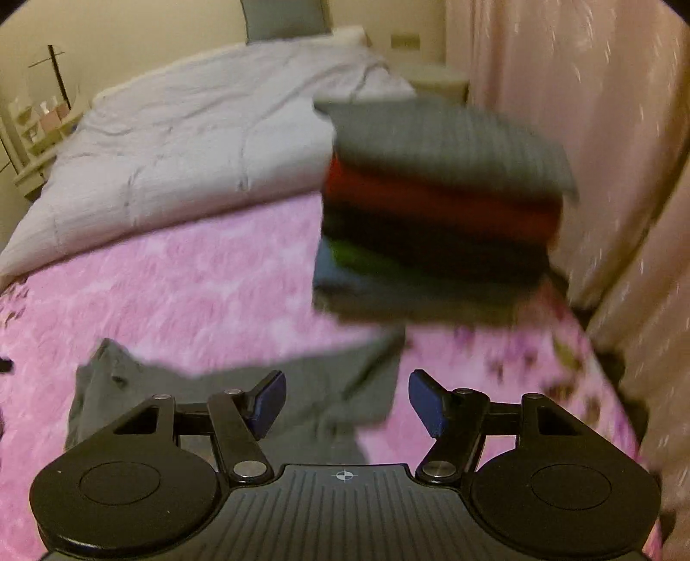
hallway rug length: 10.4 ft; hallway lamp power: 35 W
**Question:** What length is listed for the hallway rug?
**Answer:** The hallway rug's length is listed as 10.4 ft.

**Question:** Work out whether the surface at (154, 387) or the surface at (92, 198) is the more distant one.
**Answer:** The surface at (92, 198)

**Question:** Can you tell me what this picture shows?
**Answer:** A black gripper is held over a bed with a pink floral cover, where a grey garment lies spread out near a stack of folded clothes and a pale grey duvet.

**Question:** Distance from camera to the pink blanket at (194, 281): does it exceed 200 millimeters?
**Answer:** Yes

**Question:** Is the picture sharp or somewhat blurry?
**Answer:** Somewhat blurry and soft

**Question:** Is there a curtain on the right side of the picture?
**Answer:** Yes, a pinkish curtain hangs on the right.

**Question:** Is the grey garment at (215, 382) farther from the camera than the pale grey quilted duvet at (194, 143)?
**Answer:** No

